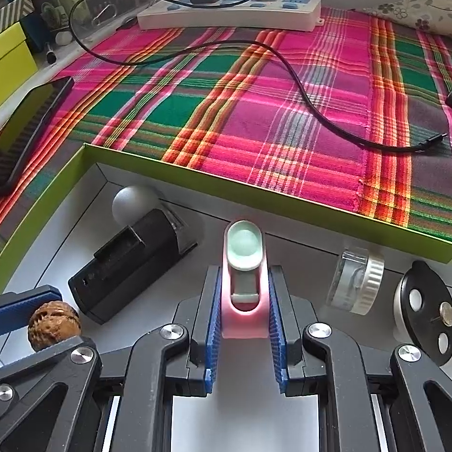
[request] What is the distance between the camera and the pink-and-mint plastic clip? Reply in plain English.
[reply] Its depth is about 11.3 cm.
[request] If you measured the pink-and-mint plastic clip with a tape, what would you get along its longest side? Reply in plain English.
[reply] Around 4.9 cm, longest side.
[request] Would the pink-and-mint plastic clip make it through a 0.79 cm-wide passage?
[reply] no
